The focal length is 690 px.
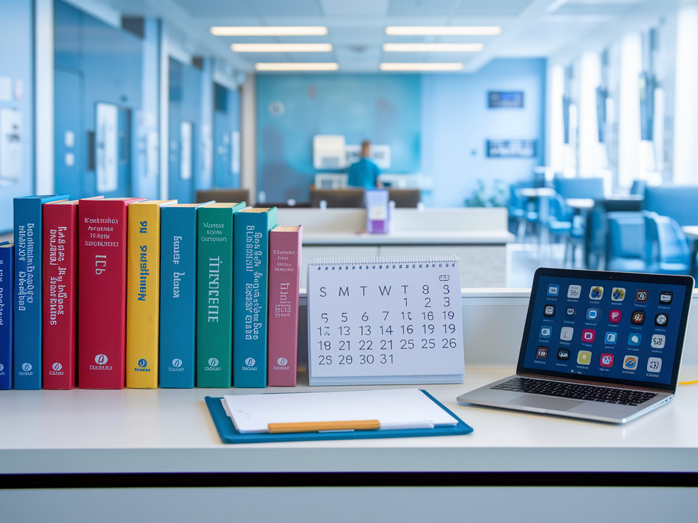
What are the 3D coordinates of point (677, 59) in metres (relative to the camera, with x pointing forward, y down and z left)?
(8.26, -2.45, -3.97)

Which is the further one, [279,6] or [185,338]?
[279,6]

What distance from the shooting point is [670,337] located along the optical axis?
1.18m

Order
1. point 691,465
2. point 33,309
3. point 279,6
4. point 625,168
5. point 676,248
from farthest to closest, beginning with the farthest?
point 625,168 → point 279,6 → point 676,248 → point 33,309 → point 691,465

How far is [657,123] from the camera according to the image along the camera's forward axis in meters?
9.15

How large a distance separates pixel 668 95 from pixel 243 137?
27.0ft

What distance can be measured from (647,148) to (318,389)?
9704 millimetres

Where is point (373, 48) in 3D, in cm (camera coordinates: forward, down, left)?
(1032, -318, -36)

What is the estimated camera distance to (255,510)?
963mm

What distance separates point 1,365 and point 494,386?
2.83 feet

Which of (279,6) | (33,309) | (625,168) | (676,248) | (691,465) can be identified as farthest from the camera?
(625,168)

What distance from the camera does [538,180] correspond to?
43.6 feet

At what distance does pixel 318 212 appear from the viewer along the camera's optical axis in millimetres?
4731

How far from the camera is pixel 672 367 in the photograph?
1.16 metres

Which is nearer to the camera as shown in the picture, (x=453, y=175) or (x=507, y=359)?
(x=507, y=359)

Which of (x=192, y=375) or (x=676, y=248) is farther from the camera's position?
(x=676, y=248)

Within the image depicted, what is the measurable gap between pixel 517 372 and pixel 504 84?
13448 millimetres

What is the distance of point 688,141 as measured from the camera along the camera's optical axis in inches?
329

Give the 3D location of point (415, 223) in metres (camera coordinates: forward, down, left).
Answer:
(4.75, -0.26, -0.46)

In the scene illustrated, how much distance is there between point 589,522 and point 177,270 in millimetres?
781

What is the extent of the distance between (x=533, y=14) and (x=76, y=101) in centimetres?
500

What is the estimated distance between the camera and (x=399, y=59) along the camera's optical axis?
453 inches

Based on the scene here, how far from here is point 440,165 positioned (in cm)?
1403
